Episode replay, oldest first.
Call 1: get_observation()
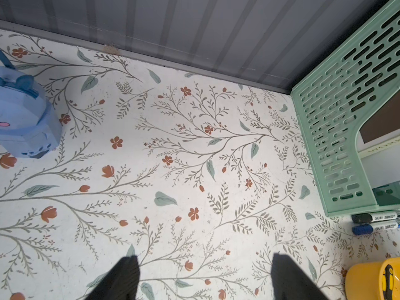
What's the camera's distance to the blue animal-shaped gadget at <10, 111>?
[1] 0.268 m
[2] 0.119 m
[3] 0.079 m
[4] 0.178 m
4

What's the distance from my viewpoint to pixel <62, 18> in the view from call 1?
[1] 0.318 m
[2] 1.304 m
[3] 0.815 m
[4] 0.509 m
1

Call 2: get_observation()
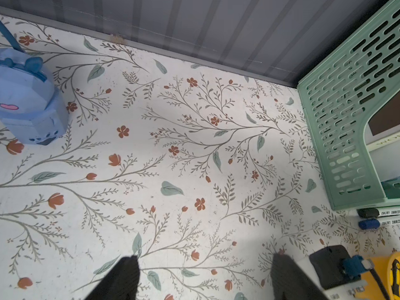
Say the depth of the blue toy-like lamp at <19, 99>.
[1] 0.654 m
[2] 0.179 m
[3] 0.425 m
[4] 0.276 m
2

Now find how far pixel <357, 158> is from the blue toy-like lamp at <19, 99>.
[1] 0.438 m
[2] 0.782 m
1

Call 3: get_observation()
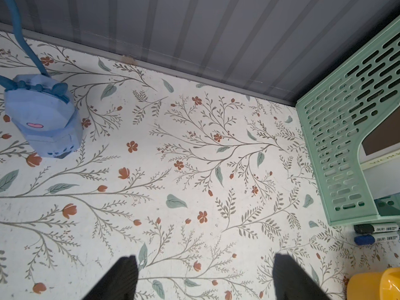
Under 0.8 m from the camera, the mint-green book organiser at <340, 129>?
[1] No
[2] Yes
2

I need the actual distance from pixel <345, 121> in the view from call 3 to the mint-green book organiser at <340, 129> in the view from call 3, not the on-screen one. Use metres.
0.015 m

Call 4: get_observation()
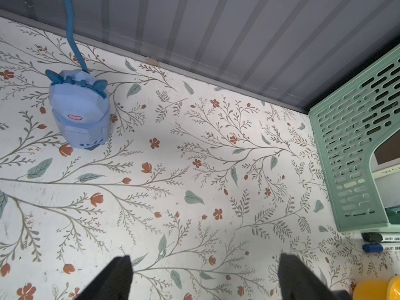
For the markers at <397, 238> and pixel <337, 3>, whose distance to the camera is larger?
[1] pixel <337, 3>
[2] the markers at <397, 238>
2

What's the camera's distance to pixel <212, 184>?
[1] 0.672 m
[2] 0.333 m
2

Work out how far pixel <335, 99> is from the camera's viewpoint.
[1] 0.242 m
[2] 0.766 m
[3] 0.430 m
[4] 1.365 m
3

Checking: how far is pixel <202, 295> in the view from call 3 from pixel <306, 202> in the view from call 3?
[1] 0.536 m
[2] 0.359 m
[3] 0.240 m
3

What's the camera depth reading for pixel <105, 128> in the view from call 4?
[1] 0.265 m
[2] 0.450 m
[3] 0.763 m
1

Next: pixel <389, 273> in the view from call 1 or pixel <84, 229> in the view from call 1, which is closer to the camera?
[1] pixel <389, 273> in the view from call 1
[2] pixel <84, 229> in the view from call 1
2

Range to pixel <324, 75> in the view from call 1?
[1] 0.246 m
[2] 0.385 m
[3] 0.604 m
2

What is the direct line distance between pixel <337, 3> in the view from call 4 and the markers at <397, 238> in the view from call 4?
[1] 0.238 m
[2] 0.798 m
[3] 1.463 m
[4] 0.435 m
4

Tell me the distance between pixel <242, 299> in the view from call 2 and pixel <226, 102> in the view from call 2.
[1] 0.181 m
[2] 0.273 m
2

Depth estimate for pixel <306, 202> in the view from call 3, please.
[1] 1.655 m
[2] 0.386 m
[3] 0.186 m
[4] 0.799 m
2

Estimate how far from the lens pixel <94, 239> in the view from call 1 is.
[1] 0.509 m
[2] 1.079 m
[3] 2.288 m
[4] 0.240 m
4

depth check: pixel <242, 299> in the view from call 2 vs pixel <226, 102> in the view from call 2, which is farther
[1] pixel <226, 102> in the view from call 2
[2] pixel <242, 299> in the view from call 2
1

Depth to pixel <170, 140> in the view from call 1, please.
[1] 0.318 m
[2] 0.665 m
1

